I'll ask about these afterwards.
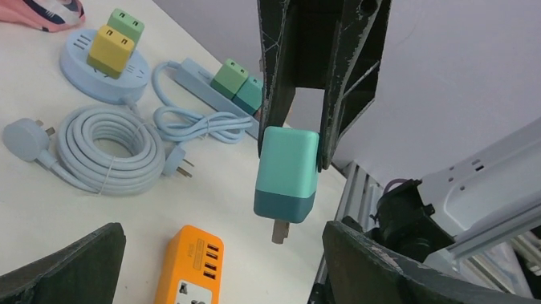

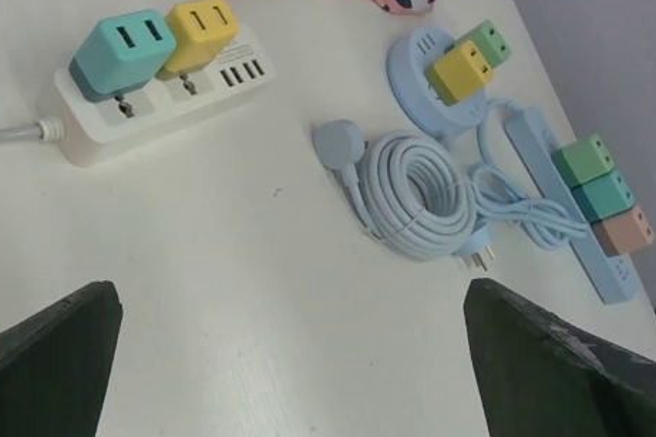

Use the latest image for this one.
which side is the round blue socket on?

Right

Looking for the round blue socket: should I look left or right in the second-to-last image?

Left

